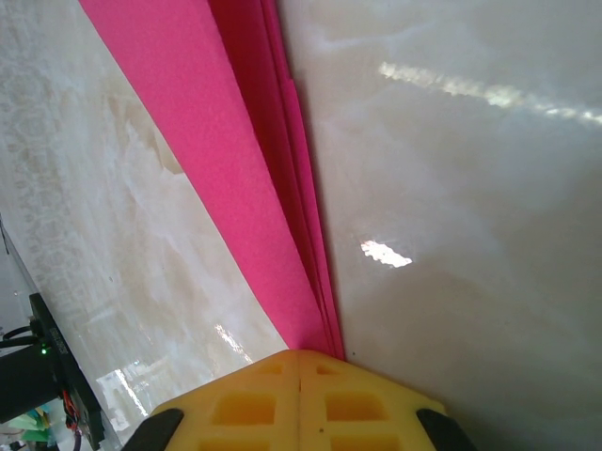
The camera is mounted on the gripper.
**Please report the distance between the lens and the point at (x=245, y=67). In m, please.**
Approx. 0.068 m

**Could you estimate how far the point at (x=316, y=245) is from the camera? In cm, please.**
Approx. 7.5 cm

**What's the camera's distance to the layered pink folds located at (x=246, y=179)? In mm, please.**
Approx. 80 mm

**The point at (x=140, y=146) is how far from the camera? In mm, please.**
Approx. 130 mm

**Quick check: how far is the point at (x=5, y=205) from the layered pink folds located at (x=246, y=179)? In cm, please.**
Approx. 50.7 cm

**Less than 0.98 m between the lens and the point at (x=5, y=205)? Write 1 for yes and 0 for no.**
1

